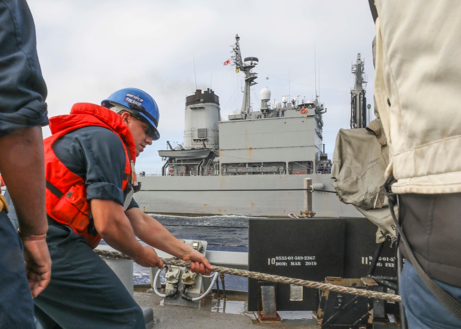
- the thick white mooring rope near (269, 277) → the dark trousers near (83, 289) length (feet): 3.7
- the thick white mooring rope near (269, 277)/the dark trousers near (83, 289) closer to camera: dark trousers
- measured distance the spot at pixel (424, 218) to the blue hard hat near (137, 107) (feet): 5.1
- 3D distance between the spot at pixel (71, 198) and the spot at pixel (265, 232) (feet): 6.7
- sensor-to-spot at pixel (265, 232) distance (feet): 12.2
